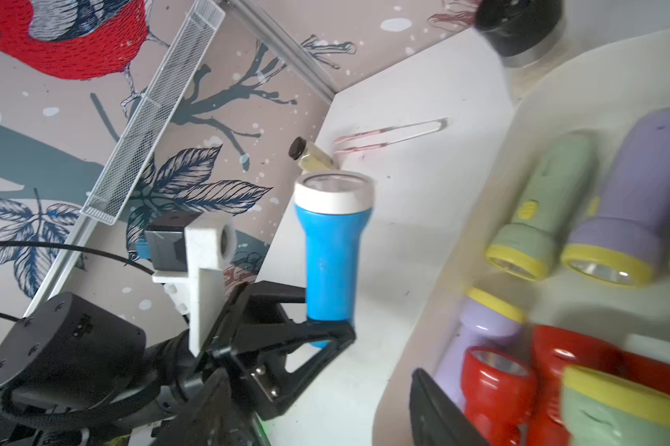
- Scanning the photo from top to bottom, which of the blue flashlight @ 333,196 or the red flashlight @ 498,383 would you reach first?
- The blue flashlight.
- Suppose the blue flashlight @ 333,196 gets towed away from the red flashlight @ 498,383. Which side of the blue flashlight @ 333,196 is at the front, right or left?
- Left.
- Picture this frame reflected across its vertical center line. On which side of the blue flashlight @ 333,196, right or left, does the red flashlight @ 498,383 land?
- Left.
